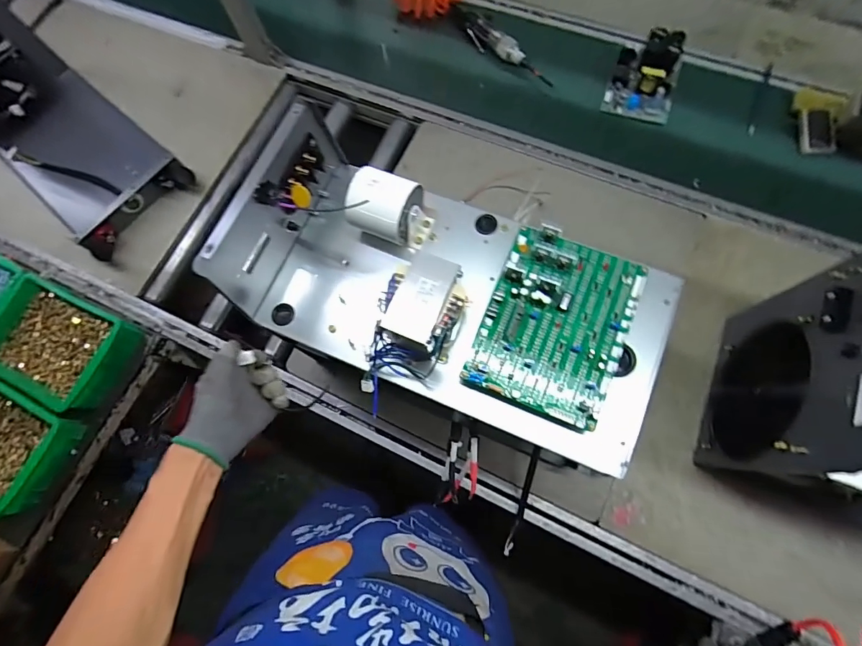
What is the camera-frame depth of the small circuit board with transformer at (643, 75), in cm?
88.8
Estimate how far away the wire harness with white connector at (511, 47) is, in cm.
95.4
